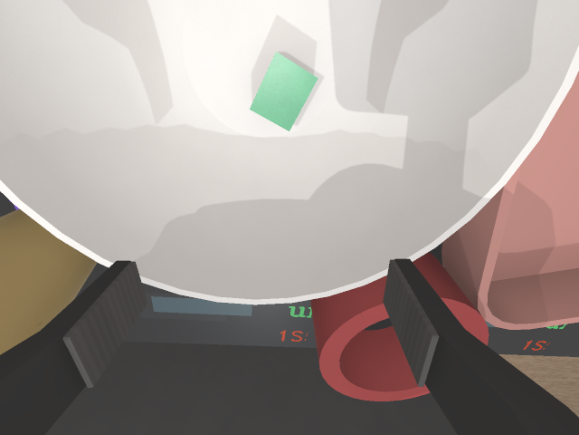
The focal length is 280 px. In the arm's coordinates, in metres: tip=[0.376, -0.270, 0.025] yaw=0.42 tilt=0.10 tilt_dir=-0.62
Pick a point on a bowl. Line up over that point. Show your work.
Bowl: pixel (244, 190)
Spot straight below the gripper: (267, 208)
Offset right in the picture ≈ -0.011 m
Offset up in the picture ≈ 0.007 m
Picture right, in the arm's axes = (cos(yaw), sin(yaw)) = (cos(0.42), sin(0.42)) = (0.913, 0.408)
Picture up, in the arm's axes = (-sin(yaw), cos(yaw)) = (-0.408, 0.913)
Move = offset right × picture right + offset up × picture up = -0.011 × (0.913, 0.408) + 0.007 × (-0.408, 0.913) = (-0.013, 0.002) m
Target = tip + move = (0.376, -0.270) + (-0.013, 0.002) = (0.363, -0.268) m
Distance to move = √((-0.013)² + 0.002²) = 0.013 m
Already lined up (within 0.02 m)? 0.013 < 0.02, so yes
